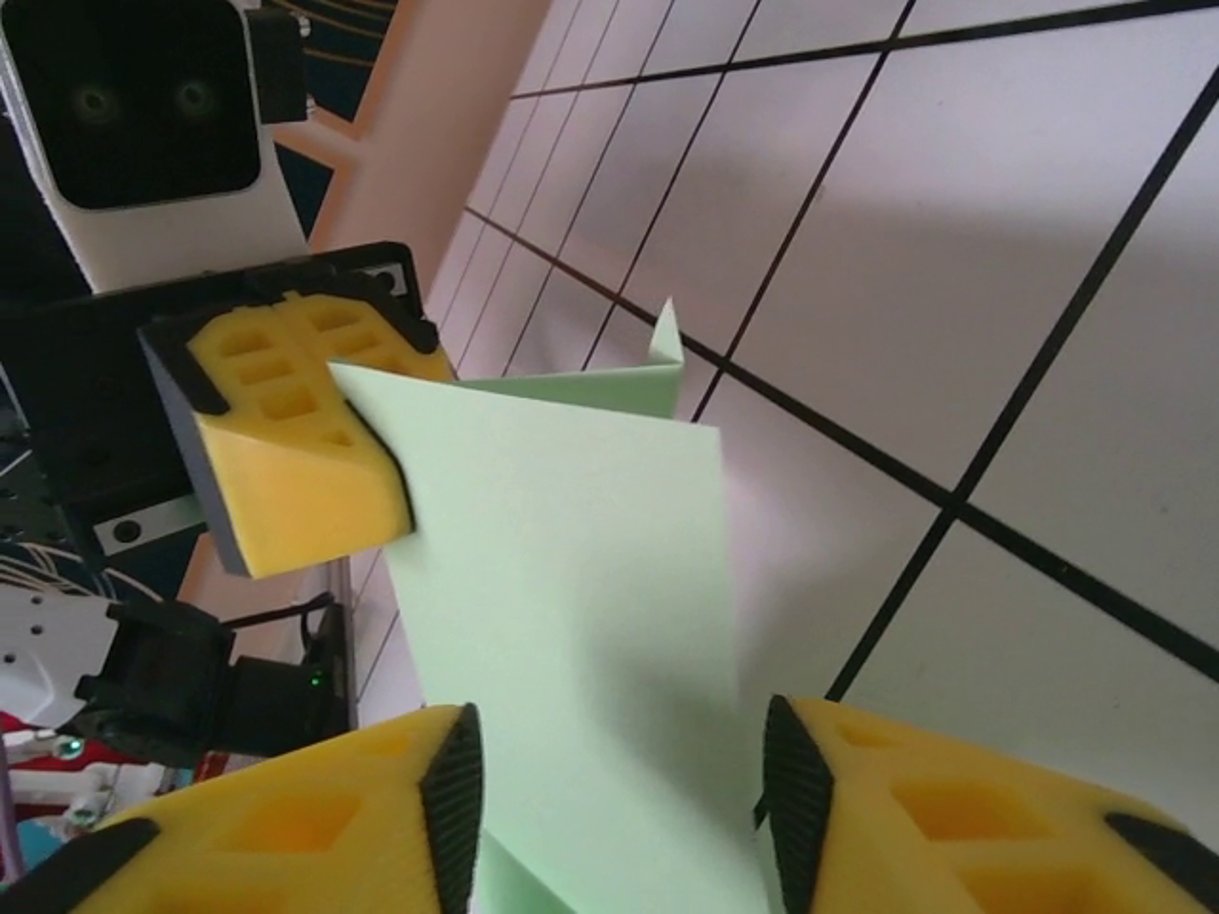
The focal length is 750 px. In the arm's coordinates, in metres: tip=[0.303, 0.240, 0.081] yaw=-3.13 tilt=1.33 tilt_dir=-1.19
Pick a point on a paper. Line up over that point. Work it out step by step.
Paper: pixel (572, 553)
Where the gripper would land: (667, 751)
Offset right in the picture ≈ 0.004 m
Offset up in the picture ≈ 0.021 m
Picture right, in the arm's axes = (cos(yaw), sin(yaw)) = (cos(-3.13), sin(-3.13)) = (-1.000, -0.012)
Picture up, in the arm's axes = (-sin(yaw), cos(yaw)) = (0.012, -1.000)
Move = offset right · picture right + offset up · picture up = 0.004 · (-1.000, -0.012) + 0.021 · (0.012, -1.000) = (-0.004, -0.021) m
New position = tip + move = (0.303, 0.240) + (-0.004, -0.021) = (0.299, 0.219) m
Distance to move = √((-0.004)² + (-0.021)²) = 0.021 m
Lined up before moving (within 0.02 m)? 0.021 ≥ 0.02, so no
